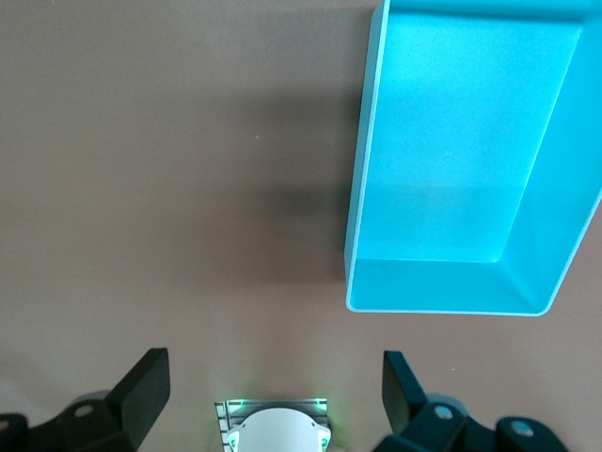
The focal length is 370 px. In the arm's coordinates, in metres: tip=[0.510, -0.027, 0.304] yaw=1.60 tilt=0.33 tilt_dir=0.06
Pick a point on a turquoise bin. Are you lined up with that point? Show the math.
Turquoise bin: at (477, 173)
Going straight down, the gripper lands at: (287, 167)
Gap right in the image ≈ 0.233 m
Gap up in the image ≈ -0.011 m
Image right, in the arm's axes = (cos(yaw), sin(yaw)) = (cos(1.60), sin(1.60)) = (-0.029, 1.000)
Image up, in the arm's axes = (-sin(yaw), cos(yaw)) = (-1.000, -0.029)
Move = gap right * image right + gap up * image up = 0.233 * (-0.029, 1.000) + (-0.011) * (-1.000, -0.029) = (0.004, 0.233) m
Goal = tip + move = (0.510, -0.027) + (0.004, 0.233) = (0.514, 0.206) m
Distance to move = sqrt(0.004^2 + 0.233^2) = 0.233 m
Lined up (within 0.02 m)? 0.233 >= 0.02, so no
